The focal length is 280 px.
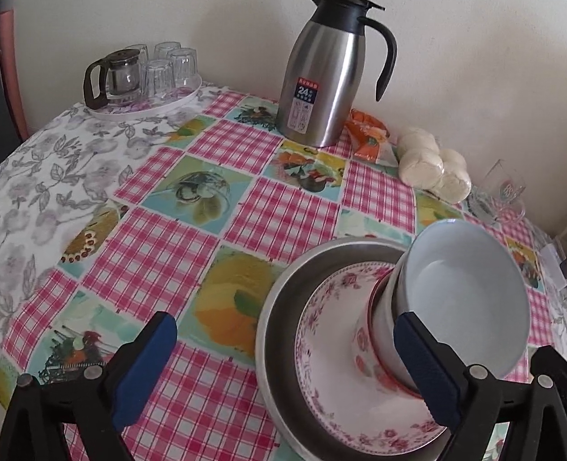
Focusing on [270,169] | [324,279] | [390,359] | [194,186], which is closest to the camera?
[390,359]

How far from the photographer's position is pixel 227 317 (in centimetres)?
25.3

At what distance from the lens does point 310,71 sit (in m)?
0.370

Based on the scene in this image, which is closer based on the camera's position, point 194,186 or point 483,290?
point 483,290

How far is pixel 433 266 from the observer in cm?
17.1

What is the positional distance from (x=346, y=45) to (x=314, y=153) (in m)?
0.191

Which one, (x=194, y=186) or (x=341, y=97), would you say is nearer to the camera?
(x=194, y=186)

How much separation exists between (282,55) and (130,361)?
0.603m

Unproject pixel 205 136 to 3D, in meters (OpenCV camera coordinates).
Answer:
(-0.128, -0.155, 0.420)

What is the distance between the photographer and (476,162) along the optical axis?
0.526 meters

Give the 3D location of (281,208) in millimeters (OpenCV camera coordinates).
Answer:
(-3, -28, 355)

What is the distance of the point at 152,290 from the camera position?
0.251 metres

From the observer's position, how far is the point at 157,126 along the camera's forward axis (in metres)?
0.431

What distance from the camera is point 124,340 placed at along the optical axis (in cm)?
21.3

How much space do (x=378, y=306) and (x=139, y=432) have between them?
0.219 m

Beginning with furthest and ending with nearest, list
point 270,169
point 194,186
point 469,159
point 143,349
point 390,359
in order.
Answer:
point 469,159
point 270,169
point 194,186
point 390,359
point 143,349

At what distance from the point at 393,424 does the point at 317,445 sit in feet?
0.262

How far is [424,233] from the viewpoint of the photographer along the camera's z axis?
0.155 meters

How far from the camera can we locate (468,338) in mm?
148

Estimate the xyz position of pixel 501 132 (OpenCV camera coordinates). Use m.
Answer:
(0.494, -0.227, 0.449)

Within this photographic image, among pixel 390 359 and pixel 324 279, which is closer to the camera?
pixel 390 359

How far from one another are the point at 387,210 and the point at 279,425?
33.2 centimetres

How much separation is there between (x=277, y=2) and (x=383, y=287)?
0.564 m
